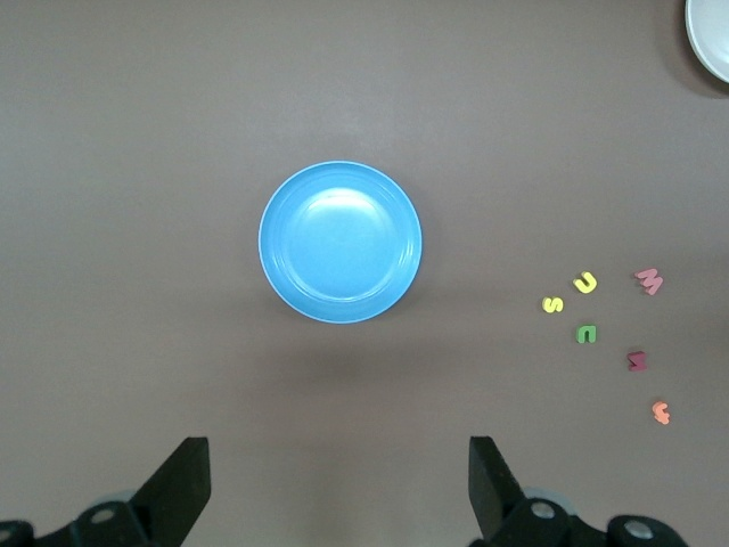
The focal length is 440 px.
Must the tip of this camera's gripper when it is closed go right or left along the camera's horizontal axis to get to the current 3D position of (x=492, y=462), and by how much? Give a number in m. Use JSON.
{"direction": "right", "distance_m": 0.047}

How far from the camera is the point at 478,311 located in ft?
1.90

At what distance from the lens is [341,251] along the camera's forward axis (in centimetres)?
55.7

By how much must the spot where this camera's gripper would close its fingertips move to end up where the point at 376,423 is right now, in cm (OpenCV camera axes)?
(2.2, 13.6, 44.0)

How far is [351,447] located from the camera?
610 millimetres

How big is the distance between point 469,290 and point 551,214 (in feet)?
0.46

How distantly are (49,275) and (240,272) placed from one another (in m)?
0.25

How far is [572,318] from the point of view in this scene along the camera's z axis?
58.3 centimetres

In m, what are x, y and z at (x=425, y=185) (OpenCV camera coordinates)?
(0.072, -0.116, 0.551)

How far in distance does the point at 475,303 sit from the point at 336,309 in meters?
0.18

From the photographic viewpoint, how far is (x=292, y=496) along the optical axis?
2.042ft

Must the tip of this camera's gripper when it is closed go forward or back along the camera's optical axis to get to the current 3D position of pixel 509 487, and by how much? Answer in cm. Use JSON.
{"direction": "back", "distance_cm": 4.9}

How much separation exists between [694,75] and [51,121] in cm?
78.5

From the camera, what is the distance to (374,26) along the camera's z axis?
0.52 m

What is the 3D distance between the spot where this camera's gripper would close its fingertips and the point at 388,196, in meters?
0.41

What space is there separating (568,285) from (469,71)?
0.30 m

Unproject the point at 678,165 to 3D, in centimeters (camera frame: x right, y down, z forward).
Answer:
(39.1, -14.2, 55.1)

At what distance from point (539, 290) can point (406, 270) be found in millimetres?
180

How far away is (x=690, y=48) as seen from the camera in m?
0.53

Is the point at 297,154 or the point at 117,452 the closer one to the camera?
the point at 297,154

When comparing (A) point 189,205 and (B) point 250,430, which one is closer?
(A) point 189,205

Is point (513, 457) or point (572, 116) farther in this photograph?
point (513, 457)

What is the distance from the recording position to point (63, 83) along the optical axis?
526 mm

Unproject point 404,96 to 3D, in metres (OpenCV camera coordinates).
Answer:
(0.045, -0.221, 0.533)

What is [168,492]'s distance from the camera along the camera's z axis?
120 millimetres
